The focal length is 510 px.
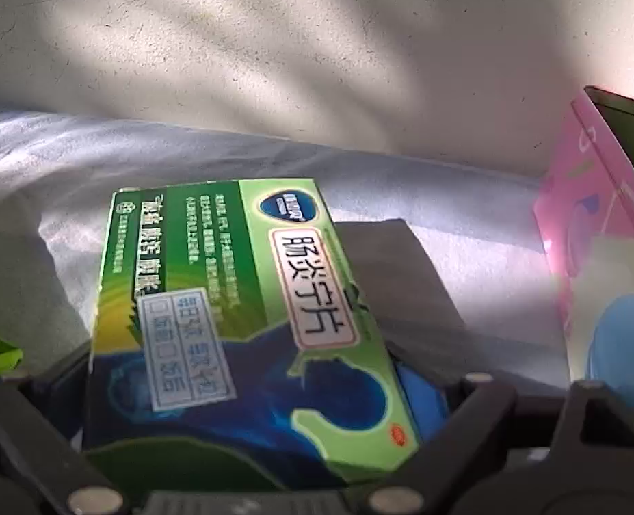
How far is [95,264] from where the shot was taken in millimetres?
185

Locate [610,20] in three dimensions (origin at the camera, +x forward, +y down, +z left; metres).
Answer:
(0.213, -0.119, -0.158)

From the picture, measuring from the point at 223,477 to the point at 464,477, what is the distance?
0.164ft

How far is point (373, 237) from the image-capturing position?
0.218 meters

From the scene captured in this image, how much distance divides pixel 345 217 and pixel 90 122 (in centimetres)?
16.7

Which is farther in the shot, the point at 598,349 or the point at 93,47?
the point at 93,47

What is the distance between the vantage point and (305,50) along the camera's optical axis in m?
0.252

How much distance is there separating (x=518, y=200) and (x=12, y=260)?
245mm

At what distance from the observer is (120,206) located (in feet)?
0.506

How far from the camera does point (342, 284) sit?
13.7 centimetres

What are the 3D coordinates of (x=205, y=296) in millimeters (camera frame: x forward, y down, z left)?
(129, 10, 29)

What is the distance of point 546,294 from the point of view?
20.3cm

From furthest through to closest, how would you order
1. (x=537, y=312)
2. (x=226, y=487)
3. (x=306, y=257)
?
(x=537, y=312) > (x=306, y=257) > (x=226, y=487)

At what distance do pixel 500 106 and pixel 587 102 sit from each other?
0.068 metres

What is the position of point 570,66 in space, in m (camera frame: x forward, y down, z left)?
(0.235, -0.098, -0.139)

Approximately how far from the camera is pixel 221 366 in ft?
0.372

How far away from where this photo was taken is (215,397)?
4.22 inches

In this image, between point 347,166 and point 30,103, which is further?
point 30,103

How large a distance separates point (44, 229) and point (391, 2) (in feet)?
0.644

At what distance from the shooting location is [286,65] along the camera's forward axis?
0.851ft

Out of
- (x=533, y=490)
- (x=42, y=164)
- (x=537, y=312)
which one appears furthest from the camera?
(x=42, y=164)

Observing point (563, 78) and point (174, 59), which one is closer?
point (563, 78)

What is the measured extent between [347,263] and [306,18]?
0.157m
